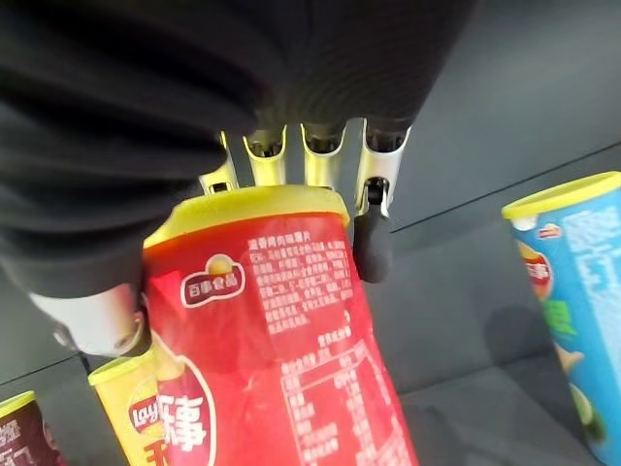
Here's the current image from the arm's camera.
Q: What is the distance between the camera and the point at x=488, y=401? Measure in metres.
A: Around 0.321 metres.
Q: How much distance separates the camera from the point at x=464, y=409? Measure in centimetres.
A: Close to 32.1 centimetres.
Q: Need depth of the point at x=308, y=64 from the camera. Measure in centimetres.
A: 6.4 centimetres or so.
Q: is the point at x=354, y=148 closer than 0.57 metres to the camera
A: Yes
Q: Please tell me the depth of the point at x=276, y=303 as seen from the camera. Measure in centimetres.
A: The depth is 8.6 centimetres.
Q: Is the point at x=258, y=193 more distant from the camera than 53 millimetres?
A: Yes
